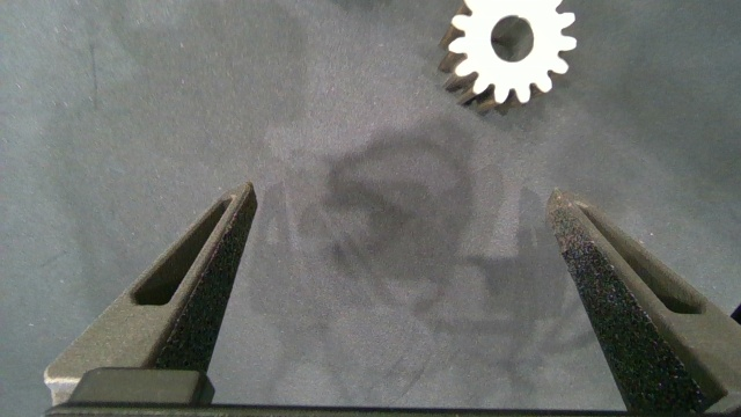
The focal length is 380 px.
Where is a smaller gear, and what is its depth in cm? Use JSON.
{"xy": [494, 24], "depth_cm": 12.6}
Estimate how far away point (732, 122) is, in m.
0.15
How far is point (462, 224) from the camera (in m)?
0.16
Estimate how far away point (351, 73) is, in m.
0.15
